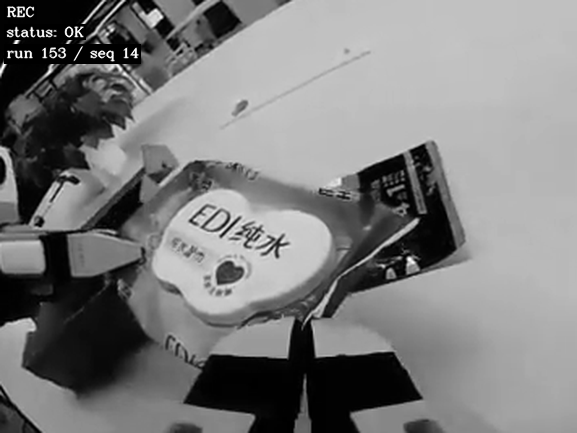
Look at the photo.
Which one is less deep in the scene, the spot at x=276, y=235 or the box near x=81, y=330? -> spot at x=276, y=235
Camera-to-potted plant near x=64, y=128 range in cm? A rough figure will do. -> 64
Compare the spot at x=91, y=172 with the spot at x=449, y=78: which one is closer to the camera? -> spot at x=449, y=78
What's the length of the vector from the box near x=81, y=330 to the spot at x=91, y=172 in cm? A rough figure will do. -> 56
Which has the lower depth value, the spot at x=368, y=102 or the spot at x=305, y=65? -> spot at x=368, y=102
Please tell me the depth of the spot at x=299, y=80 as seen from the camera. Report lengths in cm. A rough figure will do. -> 51
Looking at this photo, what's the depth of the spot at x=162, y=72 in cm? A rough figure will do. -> 419
